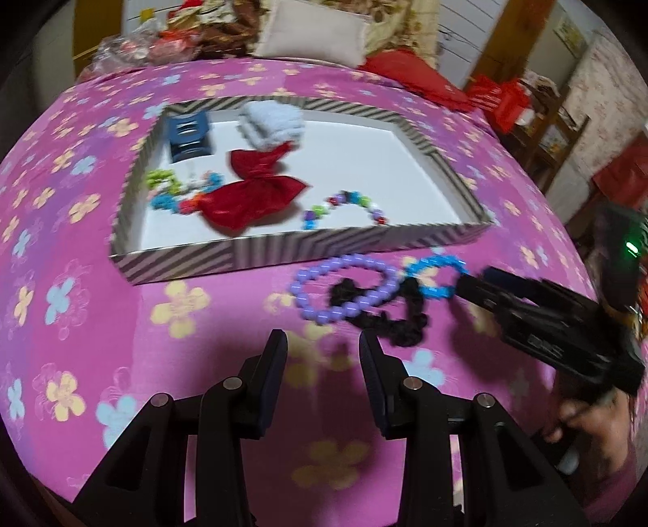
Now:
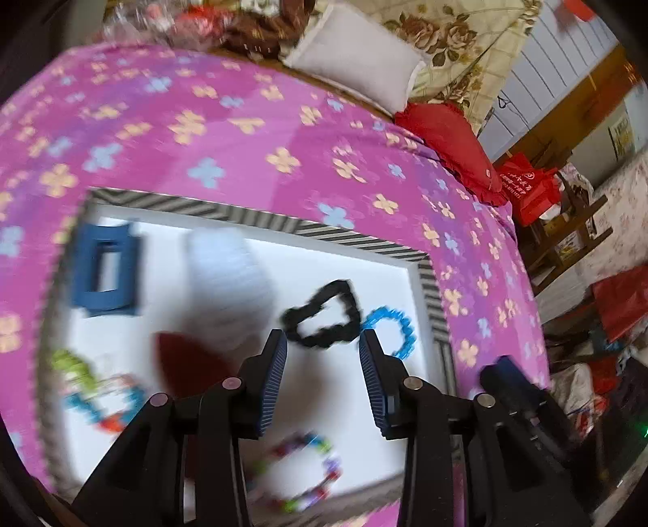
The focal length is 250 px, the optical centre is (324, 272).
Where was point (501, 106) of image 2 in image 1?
[447, 38]
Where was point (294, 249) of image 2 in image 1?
[307, 120]
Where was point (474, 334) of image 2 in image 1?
[468, 173]
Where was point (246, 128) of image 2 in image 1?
[250, 82]
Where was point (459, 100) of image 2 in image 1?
[407, 44]
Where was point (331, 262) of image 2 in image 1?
[333, 124]
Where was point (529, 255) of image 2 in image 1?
[520, 156]
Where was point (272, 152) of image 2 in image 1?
[274, 90]
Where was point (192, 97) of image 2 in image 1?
[201, 80]
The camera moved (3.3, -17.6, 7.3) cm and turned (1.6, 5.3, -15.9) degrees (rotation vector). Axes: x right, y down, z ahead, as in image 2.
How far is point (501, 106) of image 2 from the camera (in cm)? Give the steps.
In image 1: (447, 38)
Lens distortion: too large to triangulate
Depth ≈ 70.0 cm
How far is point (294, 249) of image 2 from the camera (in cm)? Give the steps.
In image 1: (307, 120)
Lens distortion: too large to triangulate
Depth ≈ 22.0 cm
